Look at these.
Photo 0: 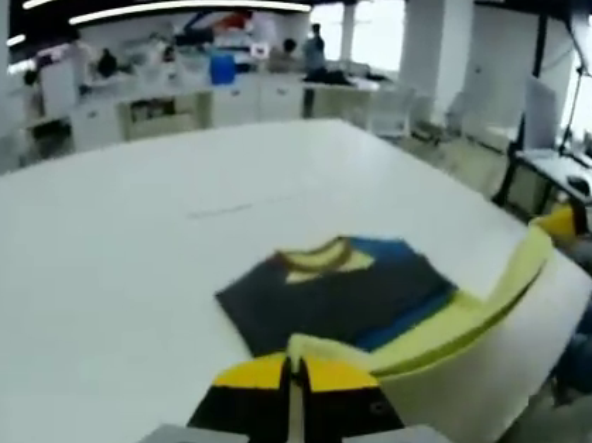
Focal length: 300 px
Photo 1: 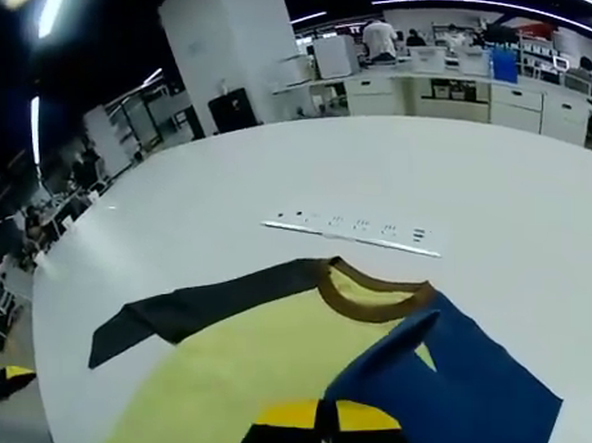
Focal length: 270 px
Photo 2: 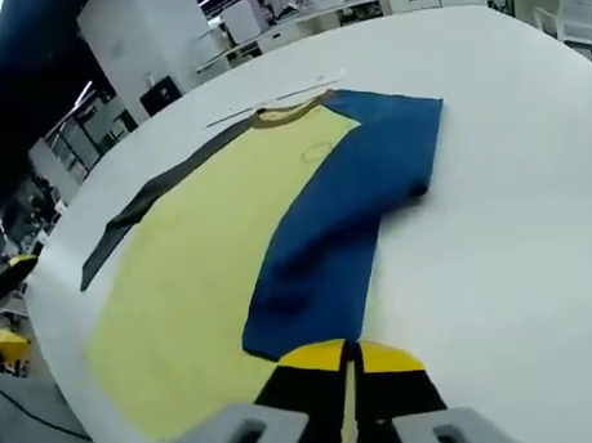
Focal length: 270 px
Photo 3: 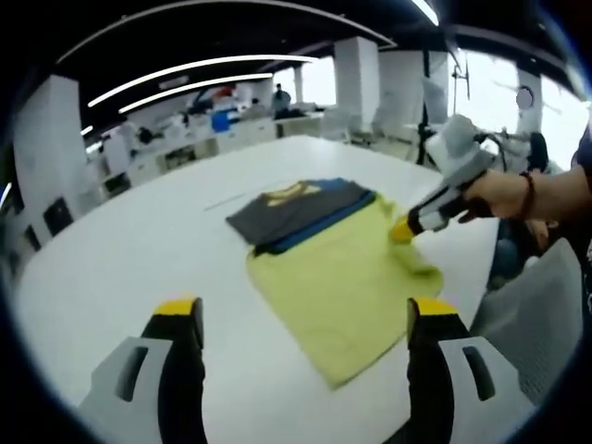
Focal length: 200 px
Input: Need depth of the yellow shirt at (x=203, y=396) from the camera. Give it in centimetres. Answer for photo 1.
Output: 23.3 centimeters
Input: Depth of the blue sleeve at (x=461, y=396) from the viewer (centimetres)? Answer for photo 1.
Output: 15.8 centimeters
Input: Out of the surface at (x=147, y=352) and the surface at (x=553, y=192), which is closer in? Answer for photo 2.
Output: The surface at (x=553, y=192)
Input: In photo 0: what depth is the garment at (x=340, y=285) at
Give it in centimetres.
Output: 42.0 centimeters
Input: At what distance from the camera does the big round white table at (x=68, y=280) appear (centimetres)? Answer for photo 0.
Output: 37.8 centimeters
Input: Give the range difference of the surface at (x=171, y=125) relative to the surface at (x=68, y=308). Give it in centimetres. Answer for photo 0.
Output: 359.1 centimeters
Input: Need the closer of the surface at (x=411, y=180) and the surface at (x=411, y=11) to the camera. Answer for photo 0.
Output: The surface at (x=411, y=180)
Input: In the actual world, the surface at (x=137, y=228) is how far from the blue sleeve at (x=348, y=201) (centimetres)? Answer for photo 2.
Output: 34.7 centimeters
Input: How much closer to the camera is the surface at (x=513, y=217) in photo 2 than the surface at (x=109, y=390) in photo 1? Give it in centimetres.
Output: 13.5 centimeters
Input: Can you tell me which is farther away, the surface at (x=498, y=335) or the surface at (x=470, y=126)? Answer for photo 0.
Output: The surface at (x=470, y=126)
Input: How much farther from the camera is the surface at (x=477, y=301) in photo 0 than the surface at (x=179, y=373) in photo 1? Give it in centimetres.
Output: 12.4 centimeters
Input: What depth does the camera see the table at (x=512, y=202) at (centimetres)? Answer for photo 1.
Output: 33.9 centimeters
